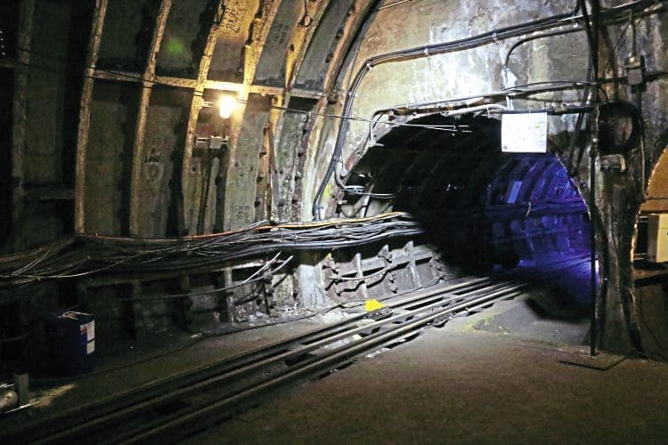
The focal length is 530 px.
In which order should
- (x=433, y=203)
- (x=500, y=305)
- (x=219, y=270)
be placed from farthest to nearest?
(x=433, y=203) → (x=500, y=305) → (x=219, y=270)

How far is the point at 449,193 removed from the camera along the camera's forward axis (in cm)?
1230

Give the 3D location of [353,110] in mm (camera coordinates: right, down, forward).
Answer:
(344, -2007, 9570)

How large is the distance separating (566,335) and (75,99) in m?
8.35

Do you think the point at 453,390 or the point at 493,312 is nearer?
the point at 453,390

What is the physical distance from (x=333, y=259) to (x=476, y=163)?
452cm

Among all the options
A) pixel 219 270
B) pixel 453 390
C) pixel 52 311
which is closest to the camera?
pixel 453 390

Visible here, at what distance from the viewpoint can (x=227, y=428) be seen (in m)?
4.66

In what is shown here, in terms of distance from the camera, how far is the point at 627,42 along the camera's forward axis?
6.38 metres

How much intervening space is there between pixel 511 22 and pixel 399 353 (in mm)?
4840

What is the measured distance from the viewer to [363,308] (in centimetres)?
917

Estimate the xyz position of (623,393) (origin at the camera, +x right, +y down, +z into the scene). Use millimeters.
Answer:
(2871, 1703, 5297)

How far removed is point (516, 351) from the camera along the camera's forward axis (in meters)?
6.77

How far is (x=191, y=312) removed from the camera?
309 inches

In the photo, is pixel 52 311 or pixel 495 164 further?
pixel 495 164

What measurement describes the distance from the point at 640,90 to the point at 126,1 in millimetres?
6227

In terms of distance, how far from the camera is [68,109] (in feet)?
21.1

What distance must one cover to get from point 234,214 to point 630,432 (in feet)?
20.0

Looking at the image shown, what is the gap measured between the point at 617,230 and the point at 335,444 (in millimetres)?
4599

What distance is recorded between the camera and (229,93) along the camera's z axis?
25.5ft

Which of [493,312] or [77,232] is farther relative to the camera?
[493,312]

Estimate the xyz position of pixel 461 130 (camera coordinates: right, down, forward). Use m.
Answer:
(2.20, -1.58, 9.16)

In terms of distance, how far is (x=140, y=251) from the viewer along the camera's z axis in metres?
6.85
